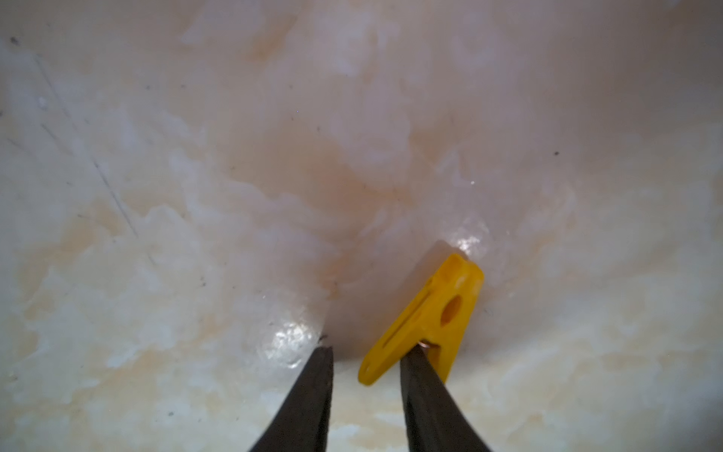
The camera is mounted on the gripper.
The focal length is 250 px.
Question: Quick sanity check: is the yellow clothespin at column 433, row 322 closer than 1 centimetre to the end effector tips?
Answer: no

